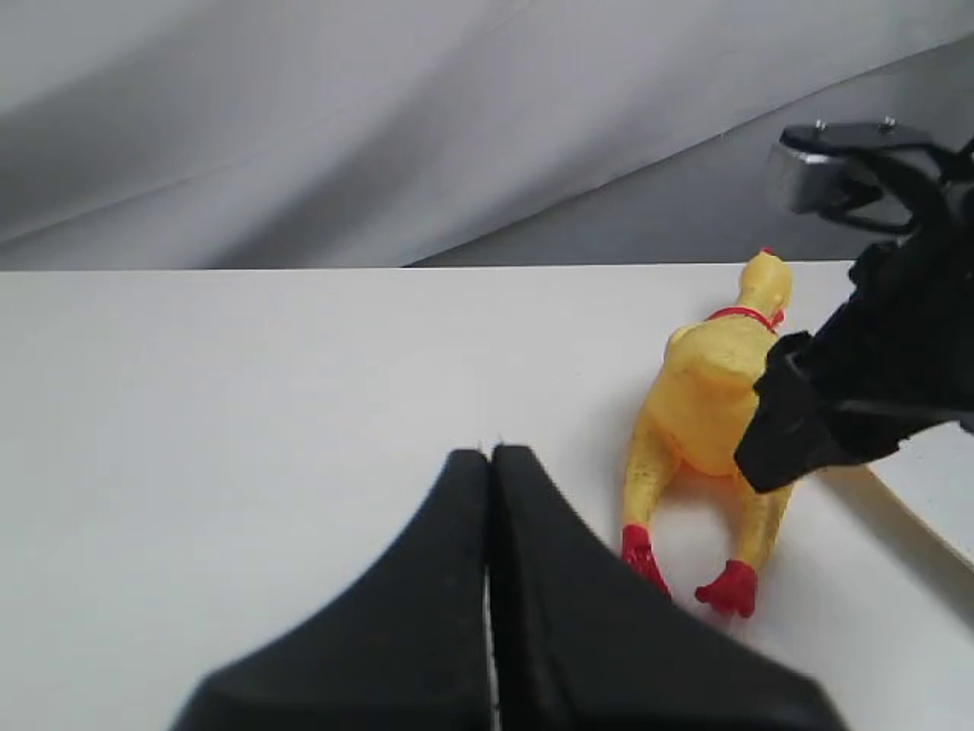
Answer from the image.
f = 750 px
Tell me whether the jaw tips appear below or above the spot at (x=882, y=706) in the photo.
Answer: The jaw tips appear above the spot at (x=882, y=706) in the photo.
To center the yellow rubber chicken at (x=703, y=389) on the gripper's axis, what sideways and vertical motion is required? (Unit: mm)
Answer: Move the gripper 105mm right and 82mm down.
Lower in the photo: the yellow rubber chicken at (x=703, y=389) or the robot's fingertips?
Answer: In the photo, the robot's fingertips appear lower than the yellow rubber chicken at (x=703, y=389).
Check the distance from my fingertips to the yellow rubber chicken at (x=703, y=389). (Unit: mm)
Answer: Distance from the fingertips to the yellow rubber chicken at (x=703, y=389): 267mm.
